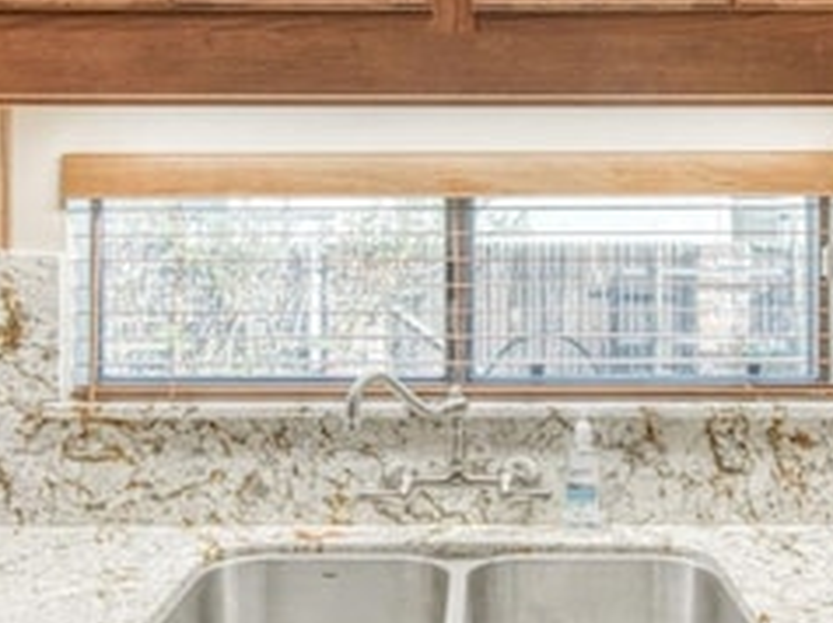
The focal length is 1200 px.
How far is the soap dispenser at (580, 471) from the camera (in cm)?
196.4
